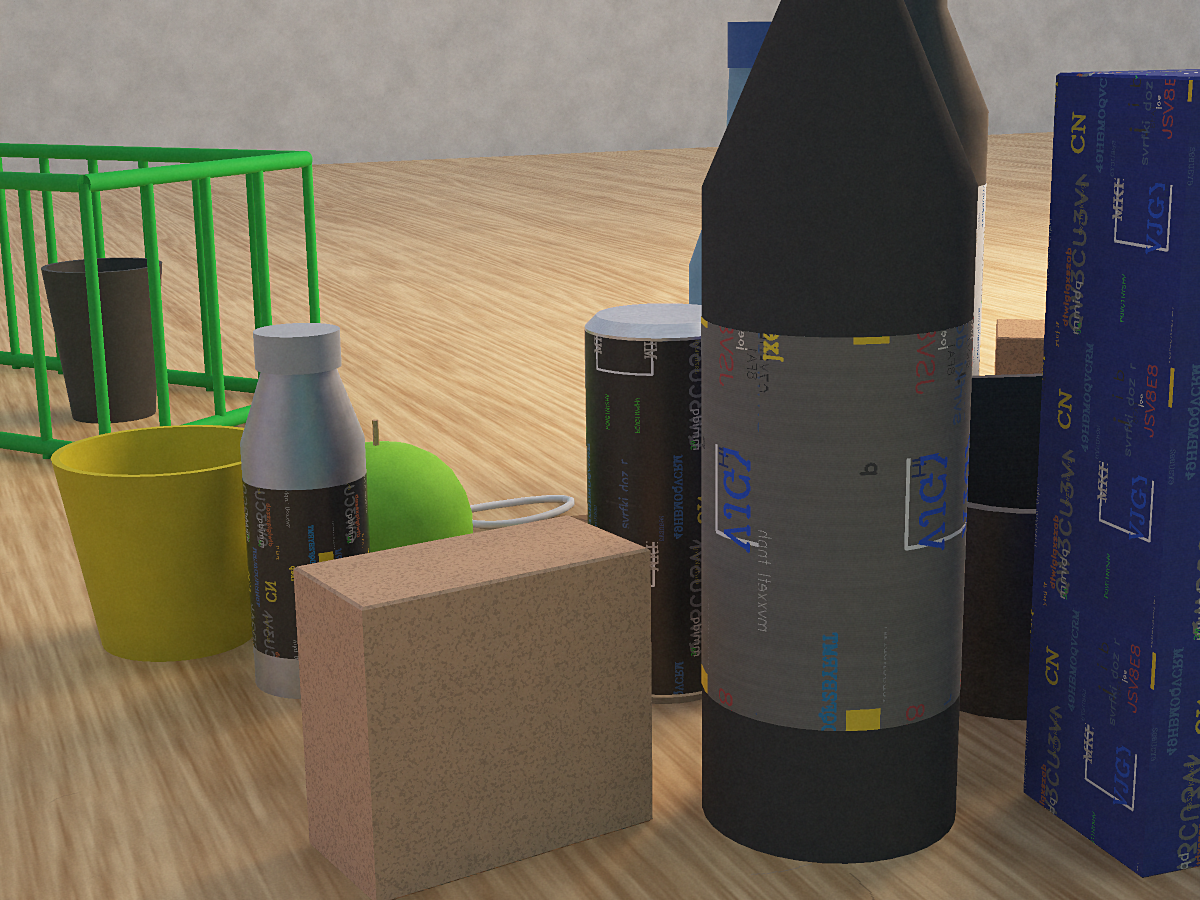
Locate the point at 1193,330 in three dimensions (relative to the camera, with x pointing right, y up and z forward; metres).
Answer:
(0.151, 0.030, 0.444)

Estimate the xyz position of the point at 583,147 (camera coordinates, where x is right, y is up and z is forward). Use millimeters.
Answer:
(-31, 576, 3311)

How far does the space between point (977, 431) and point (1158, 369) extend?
34.7cm

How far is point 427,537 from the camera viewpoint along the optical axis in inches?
26.52

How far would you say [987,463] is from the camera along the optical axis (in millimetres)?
800

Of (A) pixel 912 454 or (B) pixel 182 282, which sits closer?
(A) pixel 912 454

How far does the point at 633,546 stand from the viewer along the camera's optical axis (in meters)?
0.50

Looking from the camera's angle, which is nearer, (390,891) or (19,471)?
(390,891)

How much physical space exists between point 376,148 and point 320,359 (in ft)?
8.62

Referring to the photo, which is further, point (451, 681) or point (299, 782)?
point (299, 782)

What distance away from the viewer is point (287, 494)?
1.965 feet

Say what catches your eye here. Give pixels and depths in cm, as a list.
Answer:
- box [474,701]: 47.4 cm

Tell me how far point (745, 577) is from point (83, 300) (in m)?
0.66

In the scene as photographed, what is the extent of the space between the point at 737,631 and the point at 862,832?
6.6cm

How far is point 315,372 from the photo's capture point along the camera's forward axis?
598 mm

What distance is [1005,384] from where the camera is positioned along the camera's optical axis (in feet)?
2.60

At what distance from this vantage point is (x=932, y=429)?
467 mm

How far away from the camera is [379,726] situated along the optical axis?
45.9cm
